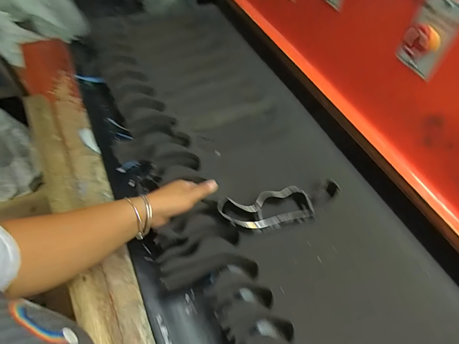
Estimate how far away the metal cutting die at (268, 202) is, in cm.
46.1
